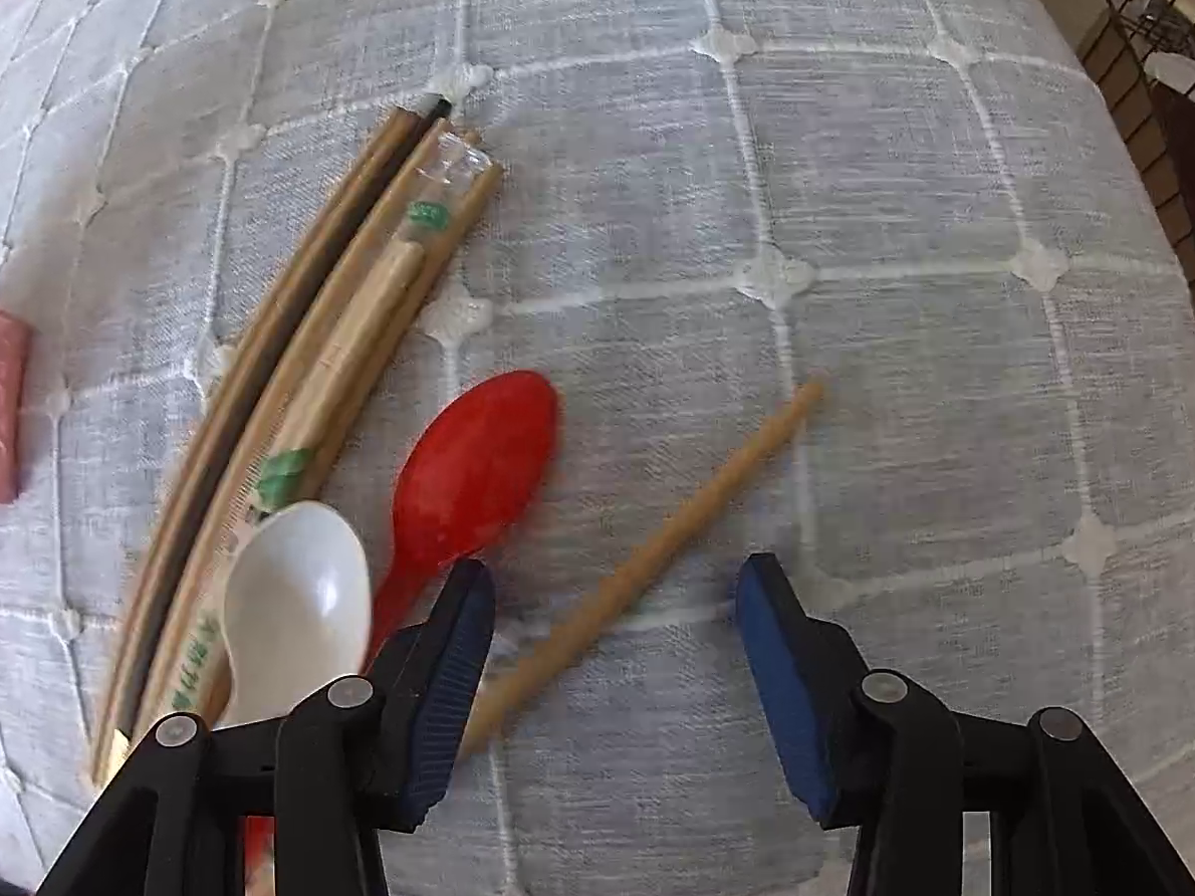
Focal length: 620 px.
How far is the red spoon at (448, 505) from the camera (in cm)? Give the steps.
True size ≈ 2.4 cm
Edge pixels: (406, 459), (487, 548)
Apparent size = √((487 - 406)² + (548 - 459)²) = 120 px
Depth = focal length × true size / apparent size = 620 × 2.4 / 120 = 12.4 cm
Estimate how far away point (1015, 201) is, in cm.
13.1
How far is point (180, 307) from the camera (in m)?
0.14
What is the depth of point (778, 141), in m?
0.14
